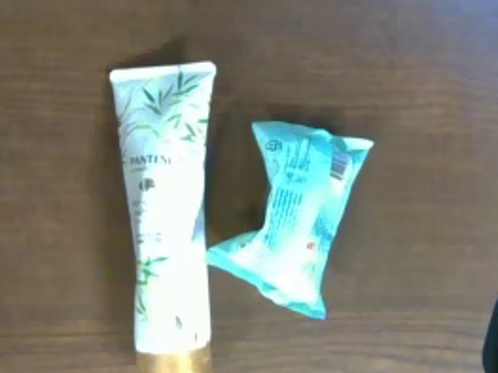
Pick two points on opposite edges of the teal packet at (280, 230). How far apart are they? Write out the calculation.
Real size ≈ 11.2 cm
Endpoints: (263, 294), (309, 128)
Size in the image = √((309 − 263)² + (294 − 128)²) = 172 px
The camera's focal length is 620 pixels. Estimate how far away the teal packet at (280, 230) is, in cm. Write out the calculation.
Depth = focal length × real size ÷ size in the image = 620 × 11.2 ÷ 172 = 40.4 cm
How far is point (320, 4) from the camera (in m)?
0.452
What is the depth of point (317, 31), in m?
0.450
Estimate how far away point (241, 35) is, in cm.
44.8
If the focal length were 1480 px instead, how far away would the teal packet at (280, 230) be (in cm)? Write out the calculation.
Depth = focal length × real size ÷ size in the image = 1480 × 11.2 ÷ 172 = 96.4 cm
